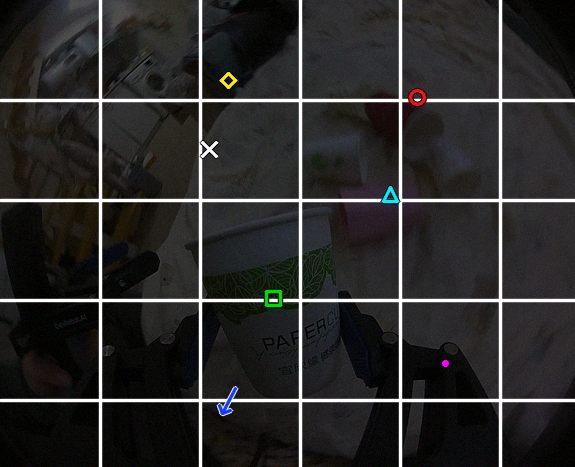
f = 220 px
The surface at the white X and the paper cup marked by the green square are 40 cm apart.
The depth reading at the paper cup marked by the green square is 8 cm.
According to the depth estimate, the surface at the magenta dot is 5 cm from the camera.
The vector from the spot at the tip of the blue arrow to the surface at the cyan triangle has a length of 35 cm.
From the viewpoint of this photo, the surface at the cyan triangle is 22 cm away.
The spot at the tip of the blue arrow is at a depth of 22 cm.
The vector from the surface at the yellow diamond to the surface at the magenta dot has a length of 68 cm.
